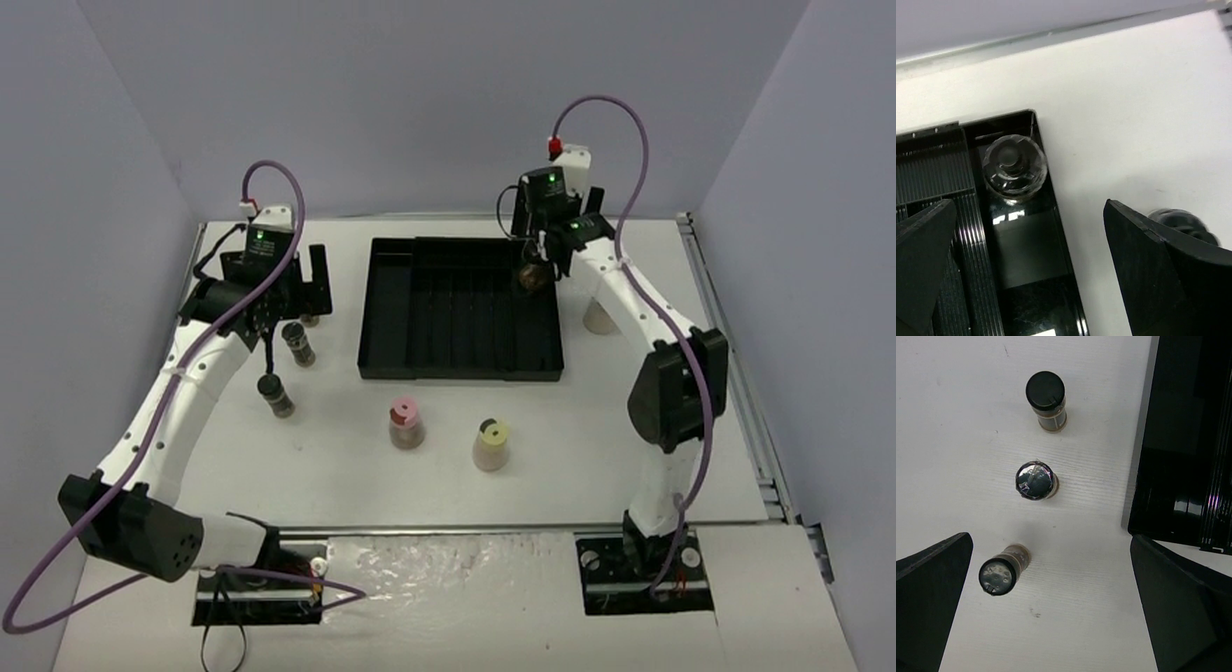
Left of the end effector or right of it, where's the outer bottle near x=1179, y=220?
right
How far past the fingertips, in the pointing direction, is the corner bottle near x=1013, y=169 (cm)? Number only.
6.8
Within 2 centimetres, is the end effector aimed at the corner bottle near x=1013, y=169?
No
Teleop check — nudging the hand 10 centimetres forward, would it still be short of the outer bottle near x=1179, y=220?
No
